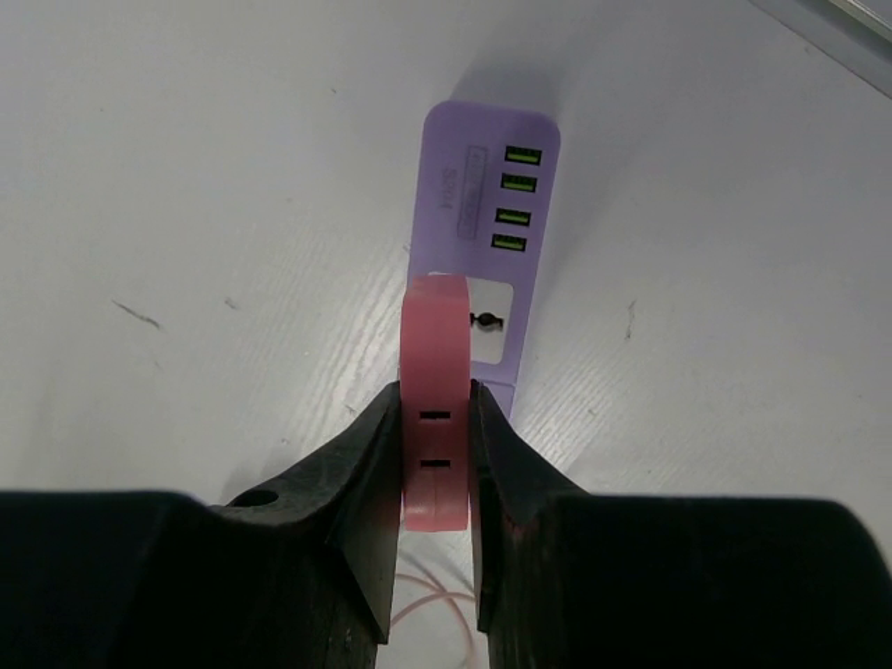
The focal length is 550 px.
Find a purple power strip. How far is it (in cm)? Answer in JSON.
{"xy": [488, 156], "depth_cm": 19.2}
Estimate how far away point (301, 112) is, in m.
0.223
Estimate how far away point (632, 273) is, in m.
0.233
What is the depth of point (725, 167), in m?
0.216
